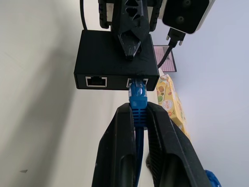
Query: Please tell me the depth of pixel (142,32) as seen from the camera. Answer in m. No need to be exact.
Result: Its depth is about 0.11 m.
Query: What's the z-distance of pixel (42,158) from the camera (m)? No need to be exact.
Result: Estimated at 0.15 m.
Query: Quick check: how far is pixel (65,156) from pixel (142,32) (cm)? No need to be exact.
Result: Roughly 15 cm.
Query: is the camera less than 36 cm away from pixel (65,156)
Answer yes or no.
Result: yes
